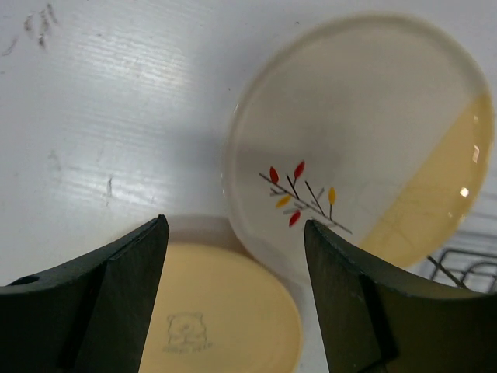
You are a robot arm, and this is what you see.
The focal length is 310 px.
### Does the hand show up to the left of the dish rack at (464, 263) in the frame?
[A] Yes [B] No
[A]

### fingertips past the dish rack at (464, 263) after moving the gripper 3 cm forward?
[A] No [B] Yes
[A]

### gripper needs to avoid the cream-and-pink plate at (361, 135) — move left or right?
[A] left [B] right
[A]

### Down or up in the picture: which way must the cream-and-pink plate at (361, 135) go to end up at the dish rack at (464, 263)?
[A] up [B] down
[B]

